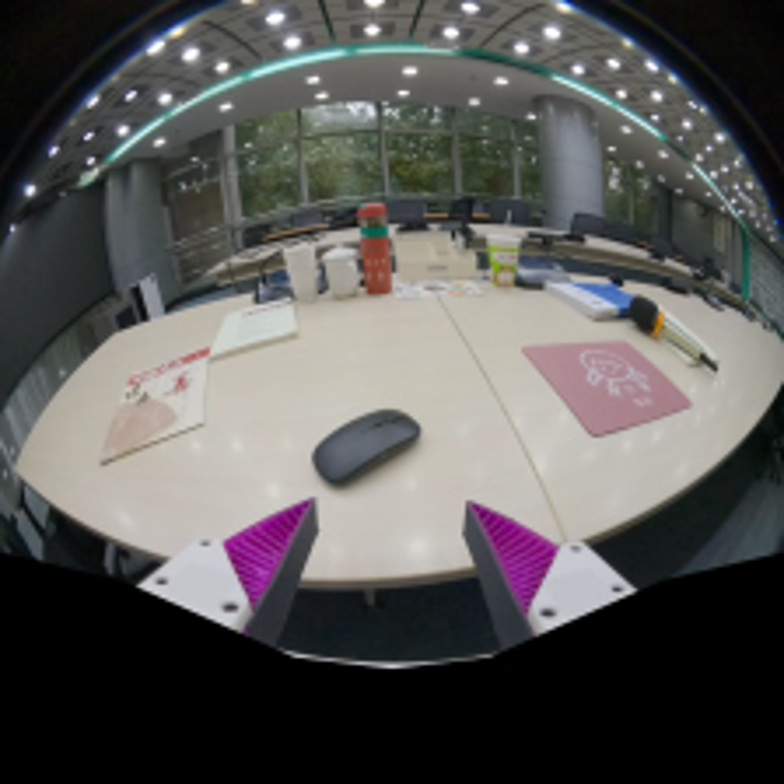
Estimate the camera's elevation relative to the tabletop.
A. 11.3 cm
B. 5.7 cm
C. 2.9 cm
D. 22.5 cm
D.
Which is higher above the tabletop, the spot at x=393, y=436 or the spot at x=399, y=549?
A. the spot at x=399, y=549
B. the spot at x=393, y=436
B.
